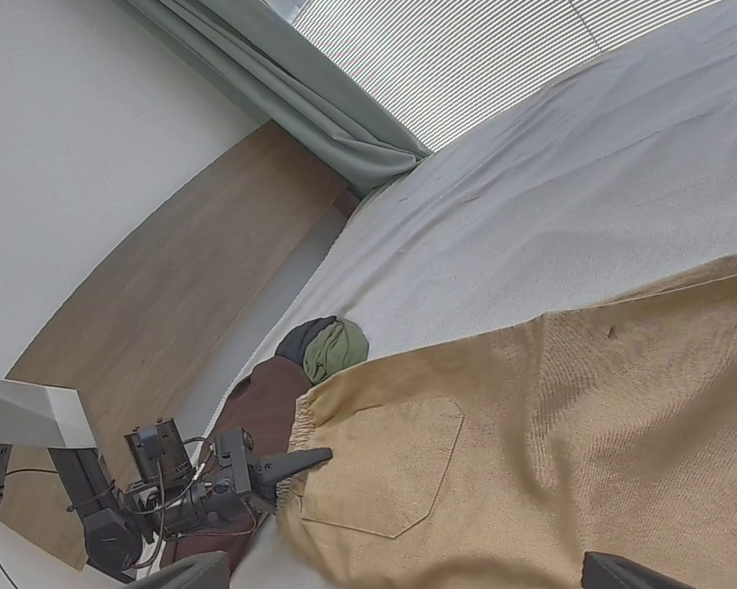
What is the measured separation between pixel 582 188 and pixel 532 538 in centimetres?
40.9

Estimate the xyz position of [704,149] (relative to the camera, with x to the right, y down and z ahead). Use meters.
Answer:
(0.335, -0.167, 0.302)

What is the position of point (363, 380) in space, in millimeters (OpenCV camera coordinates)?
(-5, 85, 378)

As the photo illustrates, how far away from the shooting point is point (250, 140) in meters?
1.328

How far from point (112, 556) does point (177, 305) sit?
0.791 metres

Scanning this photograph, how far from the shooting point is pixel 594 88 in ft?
2.177

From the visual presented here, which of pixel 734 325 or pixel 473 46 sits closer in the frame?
pixel 734 325

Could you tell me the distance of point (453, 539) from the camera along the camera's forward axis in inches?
7.24

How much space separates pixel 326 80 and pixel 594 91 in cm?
86.0

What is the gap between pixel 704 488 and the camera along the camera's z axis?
0.406 ft

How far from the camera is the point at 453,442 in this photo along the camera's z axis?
26.4cm

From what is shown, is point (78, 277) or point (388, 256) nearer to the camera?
point (388, 256)

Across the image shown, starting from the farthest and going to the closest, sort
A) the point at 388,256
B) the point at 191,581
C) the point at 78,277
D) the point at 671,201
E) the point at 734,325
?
the point at 78,277
the point at 388,256
the point at 671,201
the point at 734,325
the point at 191,581

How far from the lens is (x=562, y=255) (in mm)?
359

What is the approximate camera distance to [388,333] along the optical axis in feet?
1.734

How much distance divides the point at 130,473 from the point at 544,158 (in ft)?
3.533

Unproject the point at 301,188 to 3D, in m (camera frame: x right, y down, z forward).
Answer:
(-0.242, -0.388, 1.393)

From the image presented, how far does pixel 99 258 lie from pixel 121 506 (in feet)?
2.784

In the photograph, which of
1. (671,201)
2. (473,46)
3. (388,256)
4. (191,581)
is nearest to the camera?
(191,581)

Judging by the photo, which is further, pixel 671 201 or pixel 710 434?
pixel 671 201

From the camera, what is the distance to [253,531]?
41.0 cm

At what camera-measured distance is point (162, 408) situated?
876mm

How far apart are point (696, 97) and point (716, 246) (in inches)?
12.59
